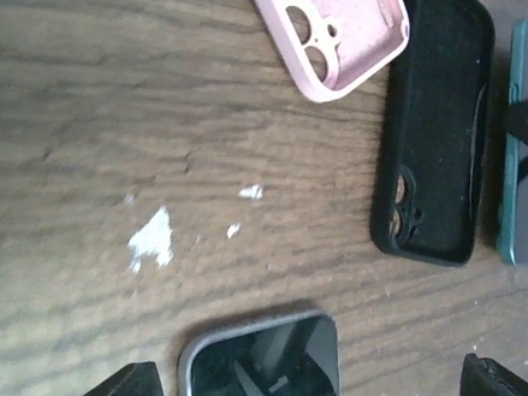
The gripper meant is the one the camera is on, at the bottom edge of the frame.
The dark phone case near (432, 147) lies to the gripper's right.
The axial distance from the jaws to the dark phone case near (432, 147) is 6.8in.
